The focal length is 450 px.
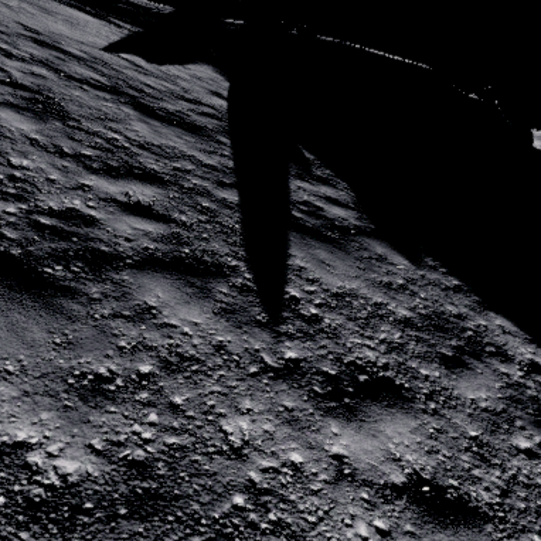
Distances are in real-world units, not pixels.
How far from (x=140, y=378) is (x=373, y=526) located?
1820 mm

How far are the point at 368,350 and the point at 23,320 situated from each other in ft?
10.2

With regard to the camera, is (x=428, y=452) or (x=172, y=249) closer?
(x=428, y=452)

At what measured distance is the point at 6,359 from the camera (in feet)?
10.3

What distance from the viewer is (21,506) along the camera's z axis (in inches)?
97.1

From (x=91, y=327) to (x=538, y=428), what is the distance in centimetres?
434

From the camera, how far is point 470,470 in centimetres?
379

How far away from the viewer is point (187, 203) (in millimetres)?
6081

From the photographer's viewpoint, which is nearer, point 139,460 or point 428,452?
point 139,460

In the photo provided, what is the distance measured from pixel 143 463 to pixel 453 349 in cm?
384

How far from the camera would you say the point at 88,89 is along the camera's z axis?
8796mm

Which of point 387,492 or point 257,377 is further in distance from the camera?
point 257,377

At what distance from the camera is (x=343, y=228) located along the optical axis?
292 inches

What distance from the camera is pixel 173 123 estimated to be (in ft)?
29.2

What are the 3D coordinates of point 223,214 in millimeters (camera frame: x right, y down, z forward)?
(-636, -785, 6187)

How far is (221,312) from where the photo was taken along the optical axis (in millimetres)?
4359

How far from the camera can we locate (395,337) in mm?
5111

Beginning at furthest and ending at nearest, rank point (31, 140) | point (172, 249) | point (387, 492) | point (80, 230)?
point (31, 140) > point (172, 249) > point (80, 230) > point (387, 492)

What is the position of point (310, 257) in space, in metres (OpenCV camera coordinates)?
(0.55, -0.20, 6.08)

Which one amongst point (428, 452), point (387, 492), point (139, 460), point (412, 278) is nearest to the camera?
point (139, 460)

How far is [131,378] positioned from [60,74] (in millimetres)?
8069

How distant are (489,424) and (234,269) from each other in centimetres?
296

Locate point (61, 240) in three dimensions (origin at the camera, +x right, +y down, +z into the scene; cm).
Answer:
(-197, -31, 440)
